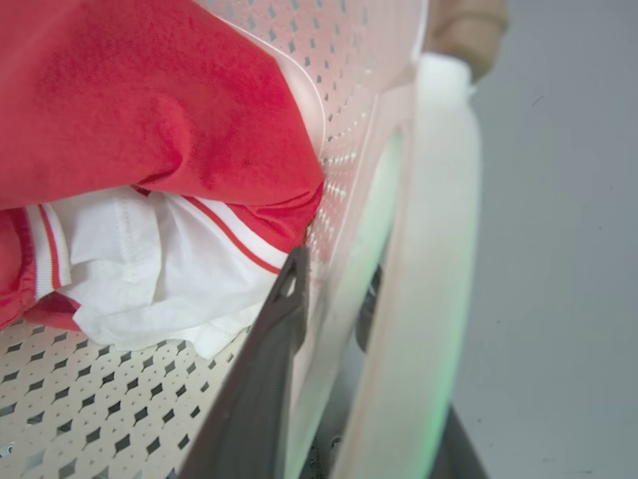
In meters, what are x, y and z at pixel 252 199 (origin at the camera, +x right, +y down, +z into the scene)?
(-0.037, -0.022, 0.181)

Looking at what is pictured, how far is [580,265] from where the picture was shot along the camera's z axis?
0.955 feet

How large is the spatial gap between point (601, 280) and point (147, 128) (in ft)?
1.25

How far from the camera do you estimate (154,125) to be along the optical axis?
0.17 m

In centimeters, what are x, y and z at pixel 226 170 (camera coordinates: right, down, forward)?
(-5.0, -3.7, 17.6)

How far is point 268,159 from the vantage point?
0.18 m

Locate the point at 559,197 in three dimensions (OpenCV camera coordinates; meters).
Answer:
(0.218, -0.038, 0.288)

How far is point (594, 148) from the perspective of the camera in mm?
285

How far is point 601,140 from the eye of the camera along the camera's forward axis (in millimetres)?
284

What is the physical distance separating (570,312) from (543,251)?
0.06 meters

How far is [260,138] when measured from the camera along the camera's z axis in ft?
0.59

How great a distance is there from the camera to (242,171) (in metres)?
0.18

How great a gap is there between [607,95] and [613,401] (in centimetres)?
28.9

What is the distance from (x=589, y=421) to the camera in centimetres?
29.9

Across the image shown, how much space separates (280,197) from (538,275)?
0.25 meters

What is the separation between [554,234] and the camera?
29.0 centimetres
